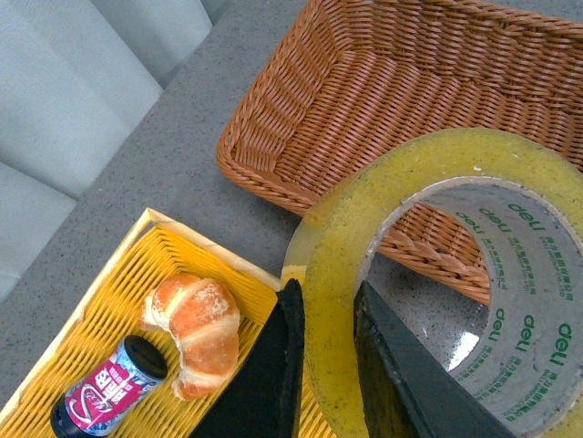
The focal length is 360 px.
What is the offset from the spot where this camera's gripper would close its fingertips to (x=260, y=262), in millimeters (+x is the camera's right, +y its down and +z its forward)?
(-39, 17, 242)

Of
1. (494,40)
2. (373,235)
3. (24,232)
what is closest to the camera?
(373,235)

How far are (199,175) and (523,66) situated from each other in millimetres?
327

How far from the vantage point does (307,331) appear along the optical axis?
9.5cm

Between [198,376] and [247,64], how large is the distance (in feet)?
1.146

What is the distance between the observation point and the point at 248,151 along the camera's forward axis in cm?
33.2

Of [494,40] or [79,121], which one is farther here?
[79,121]

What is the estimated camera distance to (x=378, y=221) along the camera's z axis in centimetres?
10.0

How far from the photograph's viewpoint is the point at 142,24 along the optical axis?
1.311ft

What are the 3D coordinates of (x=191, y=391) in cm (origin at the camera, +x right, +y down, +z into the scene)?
(-7.5, 12.5, 27.3)

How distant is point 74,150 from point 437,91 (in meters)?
0.380

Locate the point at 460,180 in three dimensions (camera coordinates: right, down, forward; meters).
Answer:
(0.048, -0.013, 0.103)

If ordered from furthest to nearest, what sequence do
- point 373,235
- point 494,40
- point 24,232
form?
point 24,232 > point 494,40 > point 373,235

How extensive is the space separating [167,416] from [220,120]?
300mm

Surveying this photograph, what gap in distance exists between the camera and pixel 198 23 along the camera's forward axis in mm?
453

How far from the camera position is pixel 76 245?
0.386 m

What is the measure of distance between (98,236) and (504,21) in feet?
1.428

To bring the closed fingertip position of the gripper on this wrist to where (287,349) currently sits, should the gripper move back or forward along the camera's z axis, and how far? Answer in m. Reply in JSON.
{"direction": "back", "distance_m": 0.030}

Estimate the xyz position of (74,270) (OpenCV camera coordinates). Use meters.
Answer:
(-0.225, 0.047, 0.375)

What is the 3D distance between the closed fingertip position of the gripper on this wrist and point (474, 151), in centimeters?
5.7

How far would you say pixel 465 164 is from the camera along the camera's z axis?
103mm

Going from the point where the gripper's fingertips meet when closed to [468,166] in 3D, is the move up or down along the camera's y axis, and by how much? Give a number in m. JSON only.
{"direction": "up", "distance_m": 0.035}

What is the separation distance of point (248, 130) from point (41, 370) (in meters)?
0.258

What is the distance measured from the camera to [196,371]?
0.884 ft

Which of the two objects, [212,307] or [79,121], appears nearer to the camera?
[212,307]

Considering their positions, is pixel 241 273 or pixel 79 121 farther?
pixel 79 121

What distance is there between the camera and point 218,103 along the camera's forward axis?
0.422m
